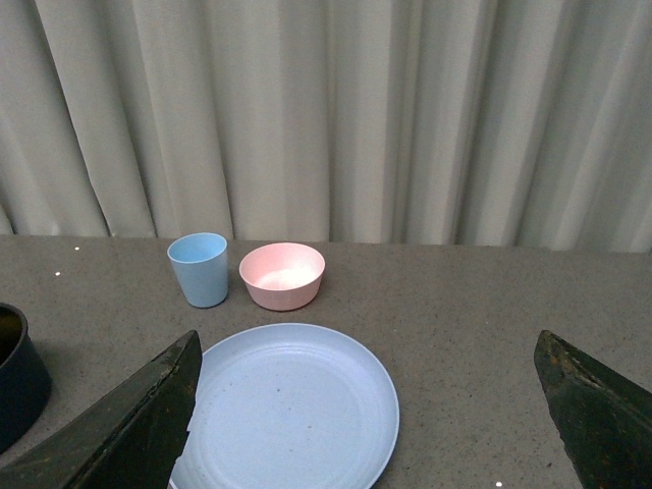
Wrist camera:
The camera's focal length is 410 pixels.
[request] which is nearer, pixel column 373, row 259 or pixel column 16, row 397
Answer in JSON.
[reply] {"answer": "pixel column 16, row 397"}
[request] which is deeper pixel column 157, row 420 or pixel column 415, row 408
Answer in JSON.
[reply] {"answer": "pixel column 415, row 408"}
[request] What's the straight distance from pixel column 564, row 86 over to pixel column 166, row 400 (cm)? Answer in JSON.
[reply] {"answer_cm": 69.9}
[request] What distance separates pixel column 1, row 279 from the camera (cm)? Answer in JSON.
[reply] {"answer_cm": 61.9}
[request] Distance, pixel column 16, row 397 to pixel column 373, row 259 (cm)? Answer in JSON.
[reply] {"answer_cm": 48.1}
[request] I need the actual distance from pixel column 157, row 420 to pixel column 1, row 279, not the on-screen one. Use cm. Answer in JSON.
[reply] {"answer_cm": 71.5}
[request] What is the depth value of pixel column 166, row 400 (cm)? Answer in JSON.
[reply] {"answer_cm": 8.1}
